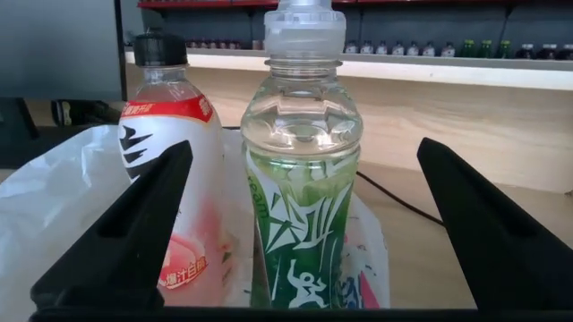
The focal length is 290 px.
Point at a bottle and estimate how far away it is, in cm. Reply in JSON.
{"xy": [301, 122], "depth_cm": 13.4}
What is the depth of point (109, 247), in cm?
7.2
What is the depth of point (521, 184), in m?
0.439
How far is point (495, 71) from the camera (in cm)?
30.7
